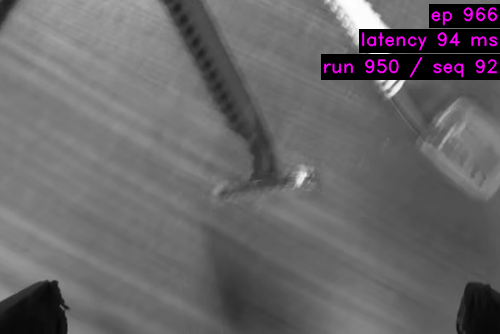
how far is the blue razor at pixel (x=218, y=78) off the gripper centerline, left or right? left 17 mm
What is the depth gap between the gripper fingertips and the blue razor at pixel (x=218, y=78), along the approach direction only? 84 mm
